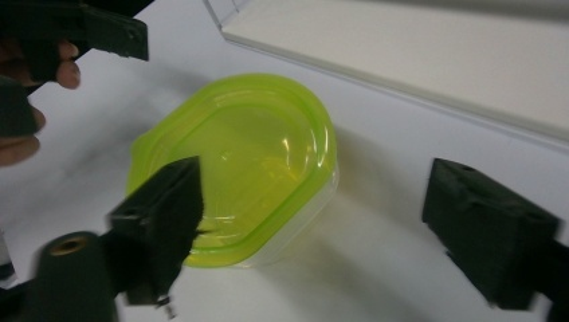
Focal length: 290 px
### Tell me the distance from the viewpoint to the surface at <321, 61>.
[A] 23 cm [B] 15 cm [C] 35 cm
[A]

### Distance of the surface at <14, 184> from camera < 60 cm?
[A] No [B] Yes
[B]

### Distance of the surface at <434, 34> from the lens?
[A] 132 cm [B] 71 cm [C] 21 cm [D] 38 cm
[C]

### From where the camera stands, is the surface at <305, 303> or the surface at <46, 171> closer?
[A] the surface at <46, 171> [B] the surface at <305, 303>
[B]

